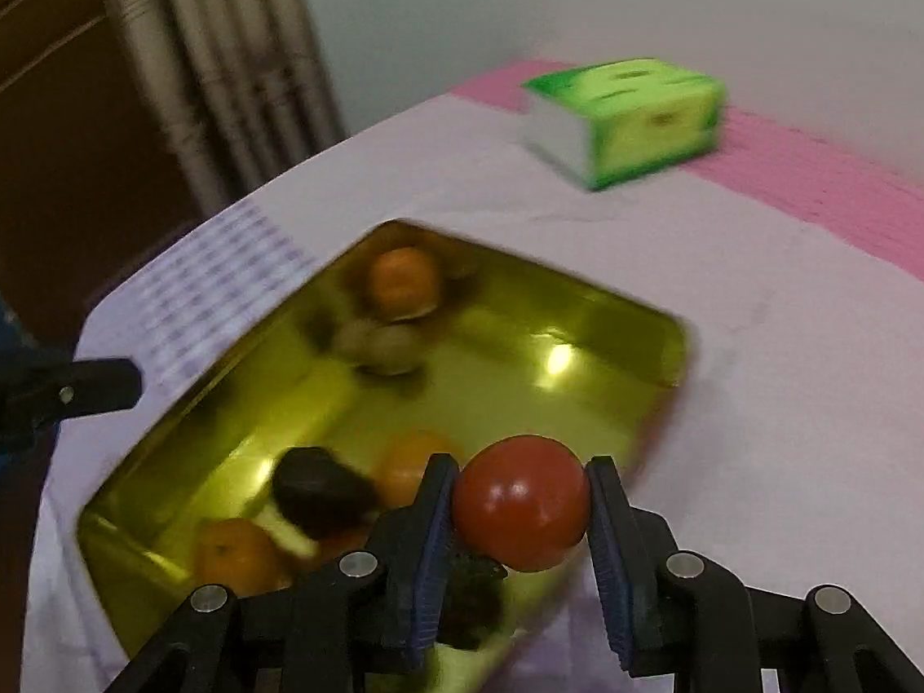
**On a crowded shelf, which would be easier to squeeze into a gap, the red tomato at (523,492) or the green tissue box at (608,124)?**
the red tomato

**If the left arm grips the red tomato at (523,492) across its width and the right arm grips the green tissue box at (608,124) the same way, which arm's gripper is open narrower, right arm or left arm?**
left arm

